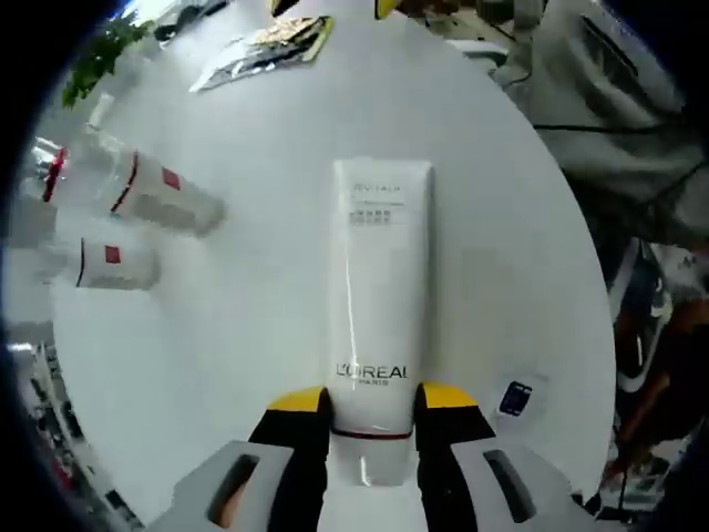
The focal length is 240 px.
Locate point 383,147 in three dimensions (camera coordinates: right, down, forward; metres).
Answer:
(0.011, -0.085, 0.134)

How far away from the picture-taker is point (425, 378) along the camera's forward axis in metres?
0.127

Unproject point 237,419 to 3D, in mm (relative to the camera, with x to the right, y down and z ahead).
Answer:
(-94, 102, 130)

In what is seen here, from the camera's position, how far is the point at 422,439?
7.3 centimetres

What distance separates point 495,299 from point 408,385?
0.242ft

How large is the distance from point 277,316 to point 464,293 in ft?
0.364

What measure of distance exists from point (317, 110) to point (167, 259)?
0.547 feet

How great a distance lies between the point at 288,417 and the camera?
0.079 metres

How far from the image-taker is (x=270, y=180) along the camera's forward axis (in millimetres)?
138

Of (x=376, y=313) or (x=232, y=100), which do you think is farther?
(x=232, y=100)

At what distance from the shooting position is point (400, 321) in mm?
105

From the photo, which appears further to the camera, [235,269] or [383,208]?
[235,269]

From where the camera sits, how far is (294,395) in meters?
0.094

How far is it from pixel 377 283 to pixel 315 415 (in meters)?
0.064

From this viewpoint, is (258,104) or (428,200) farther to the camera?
(258,104)

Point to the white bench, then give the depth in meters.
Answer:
[266,288], 0.135 meters

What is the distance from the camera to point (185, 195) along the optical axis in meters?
0.105

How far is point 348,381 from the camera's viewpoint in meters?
0.102
